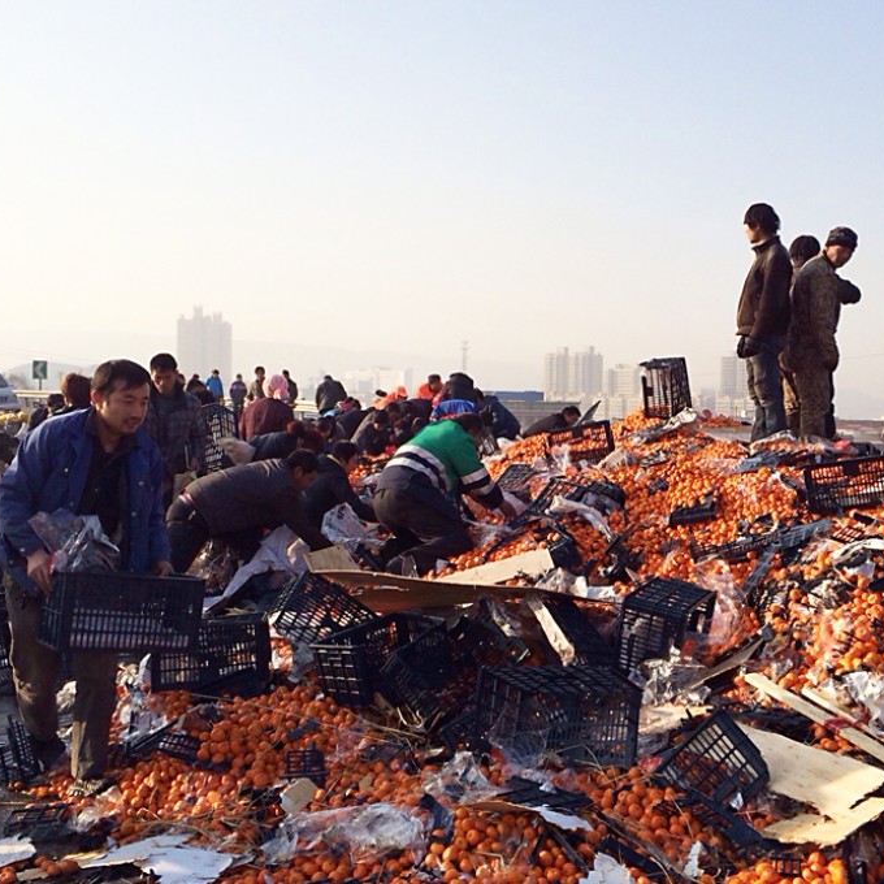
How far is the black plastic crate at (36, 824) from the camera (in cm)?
409.8
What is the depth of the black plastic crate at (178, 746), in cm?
462.9
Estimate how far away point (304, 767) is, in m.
4.332
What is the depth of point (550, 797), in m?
3.709
